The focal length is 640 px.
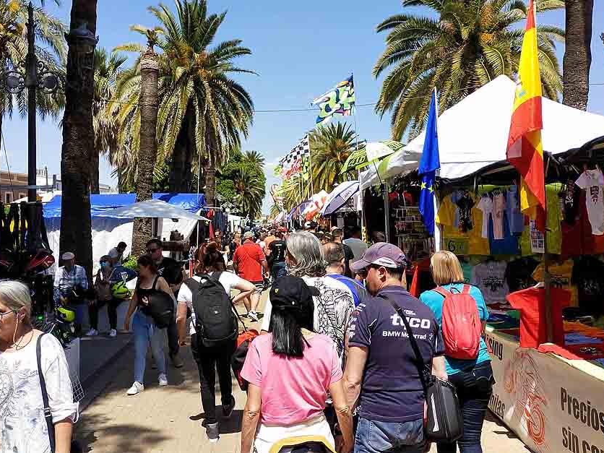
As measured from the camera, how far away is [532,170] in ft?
17.1

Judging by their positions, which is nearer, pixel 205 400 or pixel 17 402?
pixel 17 402

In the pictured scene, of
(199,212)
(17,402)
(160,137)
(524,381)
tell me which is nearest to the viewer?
(17,402)

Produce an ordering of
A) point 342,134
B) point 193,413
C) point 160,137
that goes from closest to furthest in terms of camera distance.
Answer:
point 193,413
point 160,137
point 342,134

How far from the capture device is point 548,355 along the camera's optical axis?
211 inches

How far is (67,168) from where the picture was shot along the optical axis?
36.7 feet

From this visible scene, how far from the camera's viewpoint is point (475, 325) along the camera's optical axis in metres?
4.12

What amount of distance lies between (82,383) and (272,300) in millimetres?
5780

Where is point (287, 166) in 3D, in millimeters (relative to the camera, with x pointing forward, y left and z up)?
(33772, 795, 3187)

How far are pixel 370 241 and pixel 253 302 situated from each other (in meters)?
6.48

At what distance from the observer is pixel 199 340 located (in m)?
5.81

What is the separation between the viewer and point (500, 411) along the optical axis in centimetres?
653

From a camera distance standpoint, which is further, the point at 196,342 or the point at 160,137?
the point at 160,137

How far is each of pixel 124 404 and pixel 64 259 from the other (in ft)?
12.6

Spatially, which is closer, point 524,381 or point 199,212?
point 524,381

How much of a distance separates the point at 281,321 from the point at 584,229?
6.56 m

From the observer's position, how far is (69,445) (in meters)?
3.17

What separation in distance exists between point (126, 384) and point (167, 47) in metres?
20.6

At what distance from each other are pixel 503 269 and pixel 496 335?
3.13 m

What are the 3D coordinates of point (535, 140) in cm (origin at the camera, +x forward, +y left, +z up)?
(521, -189, 70)

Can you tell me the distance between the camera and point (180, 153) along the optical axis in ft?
92.8

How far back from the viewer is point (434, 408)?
11.5 ft

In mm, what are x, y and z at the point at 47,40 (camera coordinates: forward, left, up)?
(28521, 11556, 8423)
